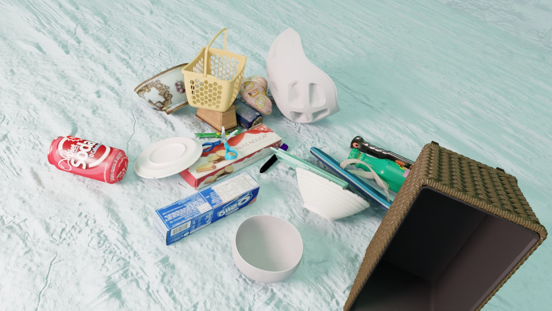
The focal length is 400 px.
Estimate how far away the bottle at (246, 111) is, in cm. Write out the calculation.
Opposite edges: (235, 99), (261, 123)
Physical span parallel to the image plane ≈ 9.6 cm
Apparent span = sqrt((261 - 235)^2 + (123 - 99)^2) = 35 px
Depth = focal length * physical span / apparent span = 400 * 9.6 / 35 = 109.7 cm
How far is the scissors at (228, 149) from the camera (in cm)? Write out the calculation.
Opposite edges: (202, 151), (236, 151)
Physical span parallel to the image plane ≈ 8.1 cm
Apparent span = 236 - 202 = 34 px
Depth = focal length * physical span / apparent span = 400 * 8.1 / 34 = 95.3 cm
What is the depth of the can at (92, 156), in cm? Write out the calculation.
Opposite edges: (49, 148), (126, 169)
Physical span parallel to the image plane ≈ 16.7 cm
Apparent span = sqrt((126 - 49)^2 + (169 - 148)^2) = 80 px
Depth = focal length * physical span / apparent span = 400 * 16.7 / 80 = 83.5 cm
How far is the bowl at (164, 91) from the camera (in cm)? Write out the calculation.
Opposite edges: (134, 90), (187, 63)
Physical span parallel to the image plane ≈ 15.4 cm
Apparent span = sqrt((187 - 134)^2 + (90 - 63)^2) = 59 px
Depth = focal length * physical span / apparent span = 400 * 15.4 / 59 = 104.4 cm
